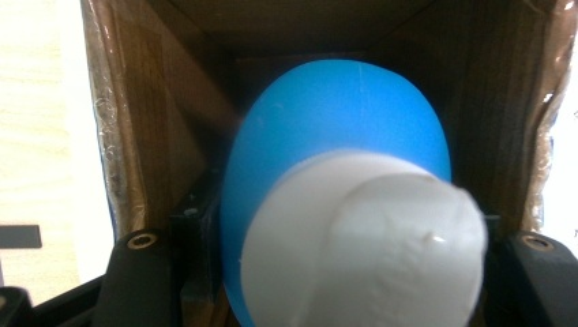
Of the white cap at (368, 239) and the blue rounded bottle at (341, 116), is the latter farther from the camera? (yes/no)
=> yes
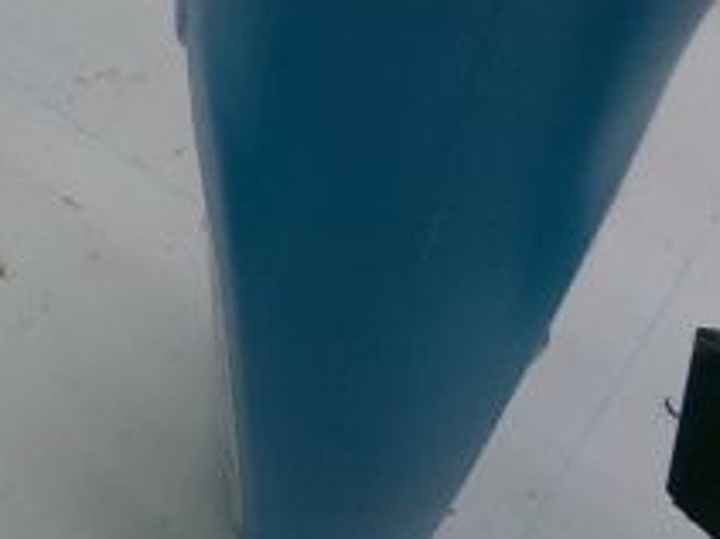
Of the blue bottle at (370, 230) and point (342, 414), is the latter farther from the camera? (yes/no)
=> yes
